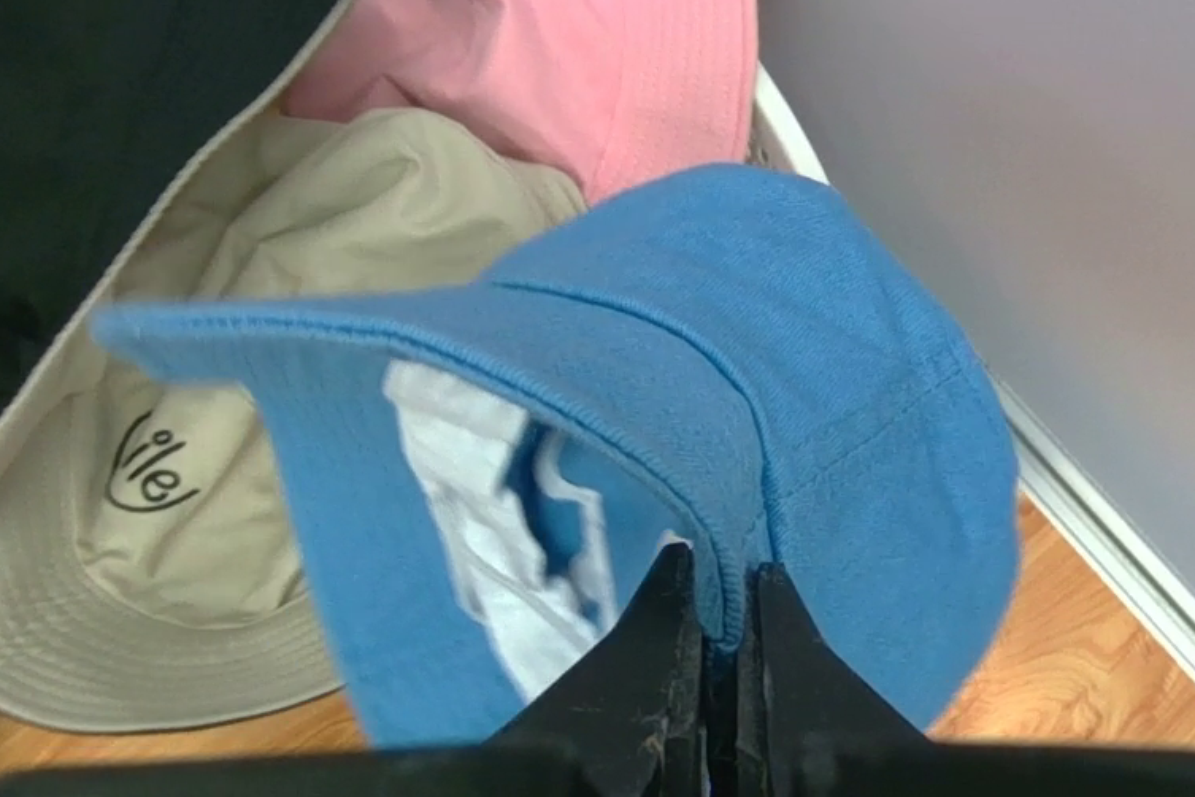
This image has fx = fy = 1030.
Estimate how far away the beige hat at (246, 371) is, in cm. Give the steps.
True size ≈ 24.5 cm
Opposite edges: (62, 728), (381, 112)
Size in the image = √((381 - 62)² + (728 - 112)²) = 694 px
Depth = focal length · true size / size in the image = 1030 · 24.5 / 694 = 36.4 cm
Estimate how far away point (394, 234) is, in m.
0.387
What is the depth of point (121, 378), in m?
0.399
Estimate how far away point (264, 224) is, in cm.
39.7
